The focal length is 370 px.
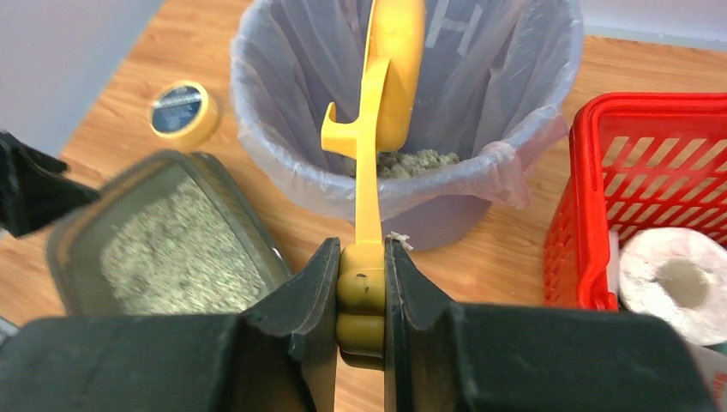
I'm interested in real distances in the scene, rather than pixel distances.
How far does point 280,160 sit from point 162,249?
393 mm

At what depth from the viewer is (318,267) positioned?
111mm

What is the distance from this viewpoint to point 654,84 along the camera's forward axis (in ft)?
1.653

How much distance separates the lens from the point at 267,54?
0.984ft

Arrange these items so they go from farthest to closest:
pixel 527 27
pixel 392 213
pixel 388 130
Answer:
1. pixel 527 27
2. pixel 392 213
3. pixel 388 130

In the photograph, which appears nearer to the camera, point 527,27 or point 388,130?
point 388,130

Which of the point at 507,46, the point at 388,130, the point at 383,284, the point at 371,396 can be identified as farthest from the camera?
the point at 371,396

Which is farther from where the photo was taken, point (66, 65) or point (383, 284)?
point (66, 65)

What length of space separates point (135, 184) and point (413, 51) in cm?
46.8

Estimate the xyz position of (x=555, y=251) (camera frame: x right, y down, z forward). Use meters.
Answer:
(0.196, 0.047, 0.367)

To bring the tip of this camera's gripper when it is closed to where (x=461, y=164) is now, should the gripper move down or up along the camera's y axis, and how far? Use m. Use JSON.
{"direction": "up", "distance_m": 0.040}

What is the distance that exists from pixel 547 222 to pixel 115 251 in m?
0.602

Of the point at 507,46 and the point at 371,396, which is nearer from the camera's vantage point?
the point at 507,46

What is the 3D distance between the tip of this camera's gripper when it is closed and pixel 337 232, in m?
0.362

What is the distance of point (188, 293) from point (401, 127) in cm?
42.8

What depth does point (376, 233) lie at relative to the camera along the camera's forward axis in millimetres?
135

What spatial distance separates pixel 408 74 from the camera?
0.191 metres

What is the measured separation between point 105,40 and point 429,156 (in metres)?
0.707

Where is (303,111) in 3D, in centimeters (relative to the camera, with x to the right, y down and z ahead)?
(-5.3, -8.7, 34.6)

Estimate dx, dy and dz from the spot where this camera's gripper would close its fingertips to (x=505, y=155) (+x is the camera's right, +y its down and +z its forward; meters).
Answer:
(0.084, -0.045, 0.059)

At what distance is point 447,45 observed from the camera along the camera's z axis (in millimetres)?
364

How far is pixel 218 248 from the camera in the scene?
0.528 meters

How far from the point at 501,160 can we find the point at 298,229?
0.358 meters

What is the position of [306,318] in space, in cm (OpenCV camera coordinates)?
(-1.1, 2.4, 7.7)

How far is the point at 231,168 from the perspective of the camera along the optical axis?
1.906ft

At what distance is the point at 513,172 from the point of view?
222 millimetres

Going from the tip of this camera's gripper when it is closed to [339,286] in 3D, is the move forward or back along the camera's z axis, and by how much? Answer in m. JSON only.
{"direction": "back", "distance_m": 0.034}
